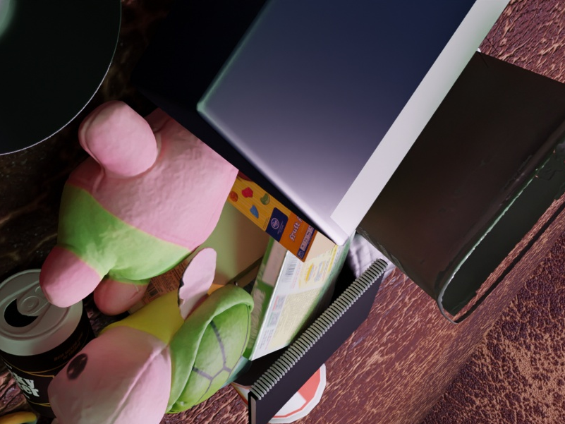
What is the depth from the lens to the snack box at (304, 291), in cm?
64.7
